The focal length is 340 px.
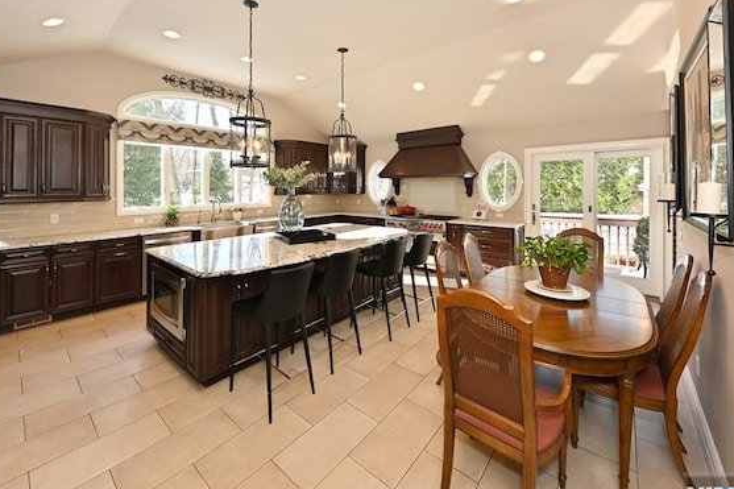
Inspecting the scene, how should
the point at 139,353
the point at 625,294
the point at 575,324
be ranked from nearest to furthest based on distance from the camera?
the point at 575,324, the point at 625,294, the point at 139,353

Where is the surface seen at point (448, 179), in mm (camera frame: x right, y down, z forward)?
(1564, -1272, 6745)

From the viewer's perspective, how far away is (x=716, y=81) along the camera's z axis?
177cm

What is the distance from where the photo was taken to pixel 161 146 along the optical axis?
5.10 metres

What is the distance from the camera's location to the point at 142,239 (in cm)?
427

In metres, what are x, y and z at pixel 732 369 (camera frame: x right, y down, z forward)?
(1.75, 0.60, 1.80)

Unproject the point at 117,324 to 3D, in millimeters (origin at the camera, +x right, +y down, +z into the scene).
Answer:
(-2772, 887, 3653)

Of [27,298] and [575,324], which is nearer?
[575,324]

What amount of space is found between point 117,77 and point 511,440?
5.98 meters

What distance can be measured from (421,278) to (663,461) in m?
3.95

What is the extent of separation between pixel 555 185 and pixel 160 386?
588cm

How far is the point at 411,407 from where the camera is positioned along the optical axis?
2.46 metres

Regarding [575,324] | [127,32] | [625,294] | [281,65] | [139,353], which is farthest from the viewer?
[281,65]

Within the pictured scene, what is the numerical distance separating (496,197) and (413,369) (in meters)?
4.23

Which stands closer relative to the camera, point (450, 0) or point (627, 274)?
point (450, 0)

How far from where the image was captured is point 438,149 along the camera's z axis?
21.1ft

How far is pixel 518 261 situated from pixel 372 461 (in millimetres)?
4416

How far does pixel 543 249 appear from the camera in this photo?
228 cm

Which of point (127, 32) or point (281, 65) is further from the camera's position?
point (281, 65)

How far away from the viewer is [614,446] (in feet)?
7.10

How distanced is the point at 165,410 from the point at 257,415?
64 centimetres

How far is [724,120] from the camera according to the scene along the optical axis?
165 centimetres

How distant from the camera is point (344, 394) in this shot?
8.47 ft
